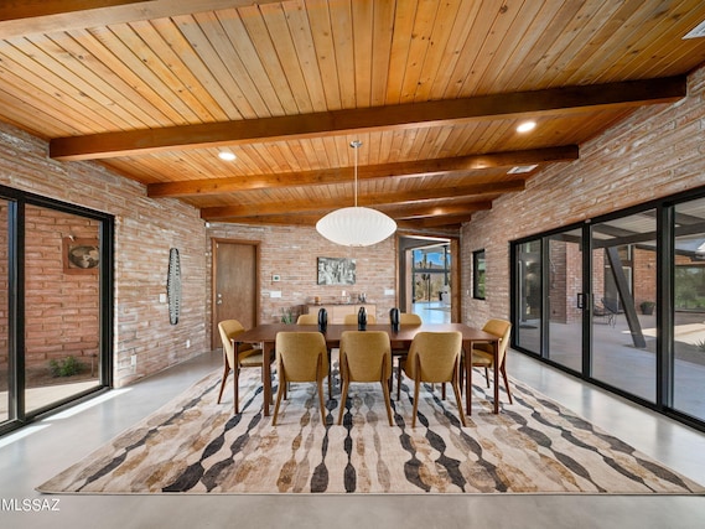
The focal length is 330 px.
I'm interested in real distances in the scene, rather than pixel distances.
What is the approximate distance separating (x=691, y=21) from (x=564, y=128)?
143 centimetres

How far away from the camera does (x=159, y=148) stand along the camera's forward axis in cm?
293

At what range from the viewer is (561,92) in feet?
8.49

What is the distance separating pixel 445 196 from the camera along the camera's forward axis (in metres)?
5.23

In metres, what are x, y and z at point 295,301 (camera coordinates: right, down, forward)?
(-1.24, 0.80, 7.05)

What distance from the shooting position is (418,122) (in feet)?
8.69

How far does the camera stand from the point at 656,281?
3073 mm

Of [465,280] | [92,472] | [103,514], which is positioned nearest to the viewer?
[103,514]

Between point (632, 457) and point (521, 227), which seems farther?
point (521, 227)

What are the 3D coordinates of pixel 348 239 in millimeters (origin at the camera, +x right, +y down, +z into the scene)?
(-45, -285, 3742)

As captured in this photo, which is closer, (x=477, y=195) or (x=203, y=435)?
(x=203, y=435)

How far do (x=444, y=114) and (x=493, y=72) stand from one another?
1.44ft

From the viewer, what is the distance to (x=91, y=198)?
3.54 metres

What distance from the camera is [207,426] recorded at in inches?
111

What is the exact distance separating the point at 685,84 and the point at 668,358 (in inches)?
90.1

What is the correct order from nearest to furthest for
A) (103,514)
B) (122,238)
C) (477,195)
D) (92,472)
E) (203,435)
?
(103,514)
(92,472)
(203,435)
(122,238)
(477,195)

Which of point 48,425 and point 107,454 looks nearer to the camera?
point 107,454

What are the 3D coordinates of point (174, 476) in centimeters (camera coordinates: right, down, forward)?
(-115, 137, 209)

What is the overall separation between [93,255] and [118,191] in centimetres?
128

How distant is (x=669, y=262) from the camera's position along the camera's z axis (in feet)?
9.68

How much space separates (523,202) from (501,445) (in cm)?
403

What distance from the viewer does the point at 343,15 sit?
5.70 feet

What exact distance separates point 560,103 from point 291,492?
337 centimetres
